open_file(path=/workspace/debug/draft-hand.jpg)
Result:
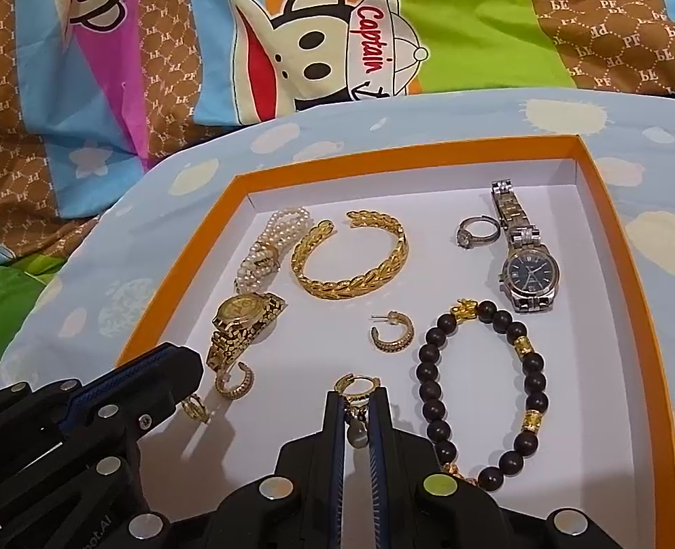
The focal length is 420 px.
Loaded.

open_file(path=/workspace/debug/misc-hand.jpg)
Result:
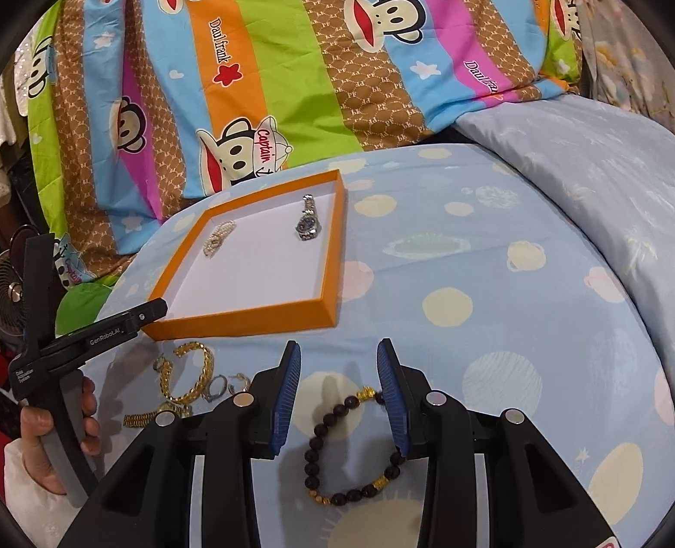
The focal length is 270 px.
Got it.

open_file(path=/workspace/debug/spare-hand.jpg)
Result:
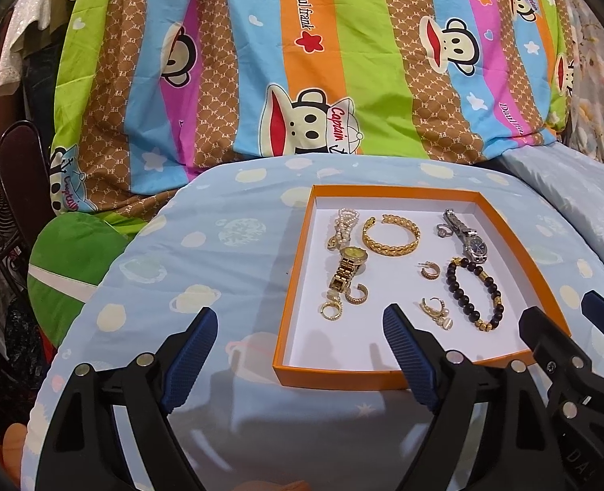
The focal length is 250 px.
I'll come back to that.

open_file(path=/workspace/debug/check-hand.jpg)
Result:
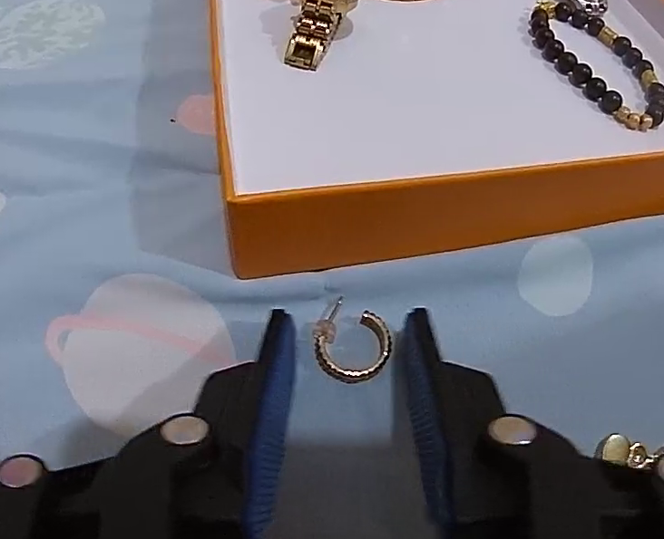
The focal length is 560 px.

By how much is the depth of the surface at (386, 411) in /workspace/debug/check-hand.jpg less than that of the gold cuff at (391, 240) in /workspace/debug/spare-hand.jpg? 10.8 centimeters
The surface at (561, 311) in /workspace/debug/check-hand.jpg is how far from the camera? 13.9 centimeters
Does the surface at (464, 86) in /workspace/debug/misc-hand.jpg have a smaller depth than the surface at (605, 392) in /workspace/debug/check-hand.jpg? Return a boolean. false
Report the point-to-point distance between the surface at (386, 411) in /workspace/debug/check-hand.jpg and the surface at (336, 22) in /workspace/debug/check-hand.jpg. 13.5 centimeters
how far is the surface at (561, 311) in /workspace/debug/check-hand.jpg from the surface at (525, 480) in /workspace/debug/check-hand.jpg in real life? 7.6 centimeters
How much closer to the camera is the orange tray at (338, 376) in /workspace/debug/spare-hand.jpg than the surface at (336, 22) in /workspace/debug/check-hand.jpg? 7.2 centimeters
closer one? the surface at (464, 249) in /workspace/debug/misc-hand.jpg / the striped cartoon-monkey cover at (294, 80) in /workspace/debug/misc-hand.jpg the surface at (464, 249) in /workspace/debug/misc-hand.jpg
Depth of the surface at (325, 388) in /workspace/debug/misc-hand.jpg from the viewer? 15.5 centimeters
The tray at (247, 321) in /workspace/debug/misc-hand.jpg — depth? 18.5 centimeters
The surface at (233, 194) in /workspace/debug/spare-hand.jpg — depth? 32.5 centimeters
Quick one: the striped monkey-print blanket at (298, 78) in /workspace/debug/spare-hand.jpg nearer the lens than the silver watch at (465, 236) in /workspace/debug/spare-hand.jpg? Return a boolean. false
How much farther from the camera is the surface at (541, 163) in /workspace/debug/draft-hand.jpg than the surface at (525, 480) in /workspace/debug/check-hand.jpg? 12.7 centimeters
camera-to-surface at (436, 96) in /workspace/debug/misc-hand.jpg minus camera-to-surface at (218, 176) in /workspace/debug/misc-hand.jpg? -11.2 centimeters
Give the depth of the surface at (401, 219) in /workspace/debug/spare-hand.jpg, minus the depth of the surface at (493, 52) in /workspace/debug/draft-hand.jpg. -11.1 centimeters
